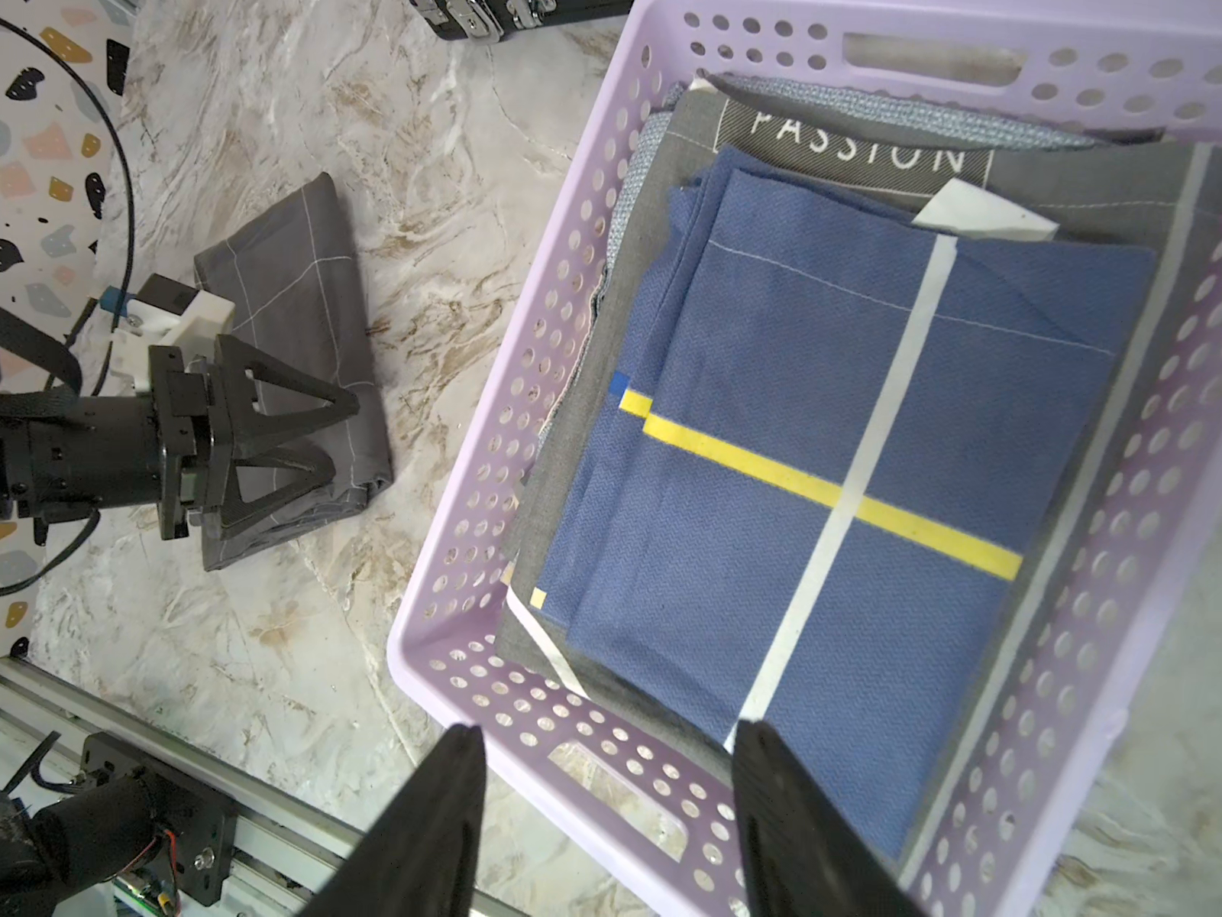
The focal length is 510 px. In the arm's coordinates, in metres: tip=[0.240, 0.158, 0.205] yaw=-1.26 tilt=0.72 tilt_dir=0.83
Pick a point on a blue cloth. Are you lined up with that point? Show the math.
Blue cloth: pixel (782, 284)
Where the gripper would land if lowered straight down: (738, 635)
Gap right in the picture ≈ 0.024 m
Gap up in the picture ≈ 0.133 m
Picture right, in the arm's axes = (cos(yaw), sin(yaw)) = (cos(-1.26), sin(-1.26)) = (0.306, -0.952)
Picture up, in the arm's axes = (-sin(yaw), cos(yaw)) = (0.952, 0.306)
Move = gap right × picture right + gap up × picture up = 0.024 × (0.306, -0.952) + 0.133 × (0.952, 0.306) = (0.134, 0.018) m
Target = tip + move = (0.240, 0.158) + (0.134, 0.018) = (0.374, 0.176) m
Distance to move = √(0.134² + 0.018²) = 0.135 m
Lined up (within 0.02 m)? 0.135 ≥ 0.02, so no
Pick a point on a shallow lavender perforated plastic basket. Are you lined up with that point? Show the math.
Shallow lavender perforated plastic basket: pixel (1123, 71)
Where the gripper would land if lowered straight down: (738, 635)
Gap right in the picture ≈ 0.137 m
Gap up in the picture ≈ 0.186 m
Picture right, in the arm's axes = (cos(yaw), sin(yaw)) = (cos(-1.26), sin(-1.26)) = (0.306, -0.952)
Picture up, in the arm's axes = (-sin(yaw), cos(yaw)) = (0.952, 0.306)
Move = gap right × picture right + gap up × picture up = 0.137 × (0.306, -0.952) + 0.186 × (0.952, 0.306) = (0.219, -0.074) m
Target = tip + move = (0.240, 0.158) + (0.219, -0.074) = (0.459, 0.084) m
Distance to move = √(0.219² + (-0.074)²) = 0.231 m
Lined up (within 0.02 m)? 0.231 ≥ 0.02, so no
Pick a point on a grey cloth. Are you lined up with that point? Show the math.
Grey cloth: pixel (282, 269)
Where the gripper would land if lowered straight down: (738, 635)
Gap right in the picture ≈ -0.351 m
Gap up in the picture ≈ 0.230 m
Picture right, in the arm's axes = (cos(yaw), sin(yaw)) = (cos(-1.26), sin(-1.26)) = (0.306, -0.952)
Picture up, in the arm's axes = (-sin(yaw), cos(yaw)) = (0.952, 0.306)
Move = gap right × picture right + gap up × picture up = -0.351 × (0.306, -0.952) + 0.230 × (0.952, 0.306) = (0.112, 0.405) m
Target = tip + move = (0.240, 0.158) + (0.112, 0.405) = (0.352, 0.563) m
Distance to move = √(0.112² + 0.405²) = 0.420 m
Lined up (within 0.02 m)? 0.420 ≥ 0.02, so no
